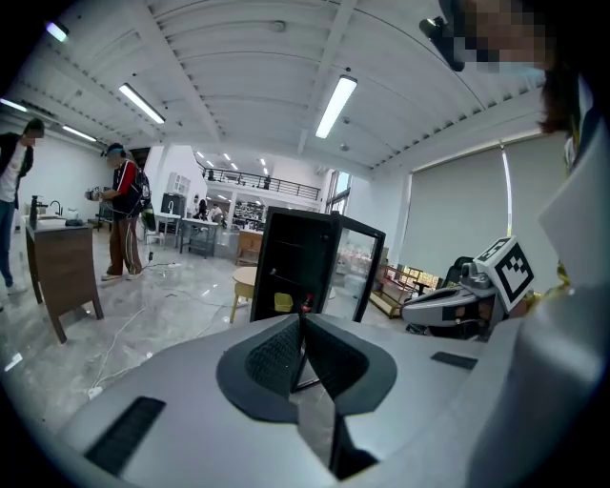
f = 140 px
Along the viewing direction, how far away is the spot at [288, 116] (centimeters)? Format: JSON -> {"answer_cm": 195.3}
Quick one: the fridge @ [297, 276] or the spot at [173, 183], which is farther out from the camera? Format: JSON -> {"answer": "spot at [173, 183]"}
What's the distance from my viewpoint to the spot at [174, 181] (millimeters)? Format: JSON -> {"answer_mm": 3348}
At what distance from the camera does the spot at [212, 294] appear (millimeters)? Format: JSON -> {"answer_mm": 1506}
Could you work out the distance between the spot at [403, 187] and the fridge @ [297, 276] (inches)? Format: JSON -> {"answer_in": 102.7}
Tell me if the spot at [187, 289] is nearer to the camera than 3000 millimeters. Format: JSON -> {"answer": true}
